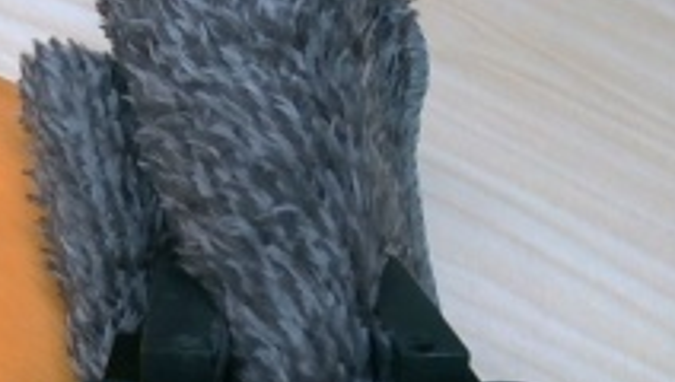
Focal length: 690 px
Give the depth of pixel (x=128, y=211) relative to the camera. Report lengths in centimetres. 9.4 cm
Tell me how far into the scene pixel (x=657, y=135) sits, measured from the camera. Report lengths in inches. 10.6 in
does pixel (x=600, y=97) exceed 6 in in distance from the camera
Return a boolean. true
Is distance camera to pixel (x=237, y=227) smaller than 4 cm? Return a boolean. false
